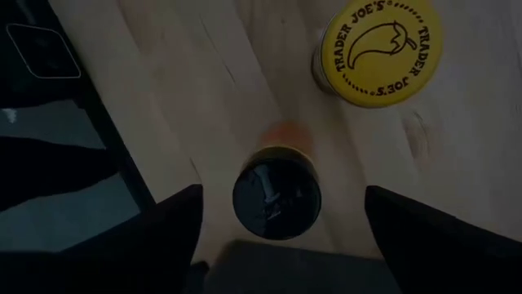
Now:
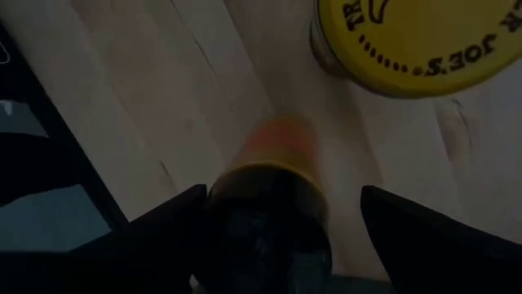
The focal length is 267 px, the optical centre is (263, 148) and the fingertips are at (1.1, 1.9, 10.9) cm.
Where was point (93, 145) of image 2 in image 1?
[135, 144]
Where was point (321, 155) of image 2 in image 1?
[316, 154]
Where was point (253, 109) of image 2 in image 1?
[265, 116]
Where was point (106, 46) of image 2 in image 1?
[155, 68]
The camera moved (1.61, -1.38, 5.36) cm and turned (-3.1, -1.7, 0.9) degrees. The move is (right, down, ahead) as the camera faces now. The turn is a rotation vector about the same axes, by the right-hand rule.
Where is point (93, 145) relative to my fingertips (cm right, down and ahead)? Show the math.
Same point in image 1: (135, 144)
Lens distortion: small
With the camera's turn undone = (135, 144) rotated by (3.1, 1.7, -0.9) degrees = (144, 132)
Disparity in x = 144 - 93 = 51 px
Pixels from centre = 144 - 263 = -119 px
Depth = (focal length × move right - pixels from centre × move ahead) / disparity = (267 × 1.61 - (-119) × 5.36) / 51 = (429.87 - (-637.84)) / 51 = 1067.71 / 51 = 20.9 cm
Right of the camera = (x - centre x) × depth / focal length = (93 - 263) × 20.9 / 267 = -13.3 cm
Down from the camera = (y - centre y) × depth / focal length = (145 - 148) × 20.9 / 267 = -0.2 cm
From the fingertips = (right, down, depth) - fingertips = (-13.3, -0.2, 20.9) - (1.1, 1.9, 10.9) = (-14.4, -2.1, 10.0) cm
Is that point where the fingertips would close? no
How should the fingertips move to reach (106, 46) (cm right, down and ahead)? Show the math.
Same point in image 1: (155, 68)
Lens distortion: small
With the camera's turn undone = (155, 68) rotated by (3.1, 1.7, -0.9) degrees = (161, 55)
Disparity in x = 161 - 106 = 55 px
Pixels from centre = 161 - 263 = -102 px
Depth = (focal length × move right - pixels from centre × move ahead) / disparity = (267 × 1.61 - (-102) × 5.36) / 55 = (429.87 - (-546.72)) / 55 = 976.59 / 55 = 17.8 cm
Right of the camera ≈ -10.6 cm
Down from the camera ≈ -6.9 cm
From the fingertips = (right, down, depth) - fingertips = (-10.6, -6.9, 17.8) - (1.1, 1.9, 10.9) = (-11.7, -8.8, 6.9) cm
Is that point where the fingertips would close? no
